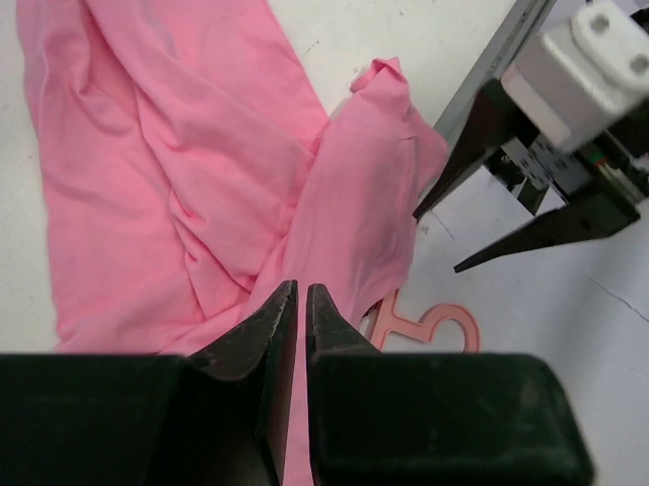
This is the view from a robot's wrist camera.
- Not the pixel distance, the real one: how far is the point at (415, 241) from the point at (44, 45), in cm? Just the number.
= 36.9
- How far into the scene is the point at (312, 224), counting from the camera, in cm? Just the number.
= 35.5
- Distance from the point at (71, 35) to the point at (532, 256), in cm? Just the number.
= 51.4
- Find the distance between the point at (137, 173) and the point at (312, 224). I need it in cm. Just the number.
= 15.6
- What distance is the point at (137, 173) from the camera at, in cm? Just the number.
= 33.8
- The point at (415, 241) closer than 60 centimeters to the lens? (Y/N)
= Y
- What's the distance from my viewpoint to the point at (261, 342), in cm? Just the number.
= 9.0
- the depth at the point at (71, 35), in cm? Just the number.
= 31.7
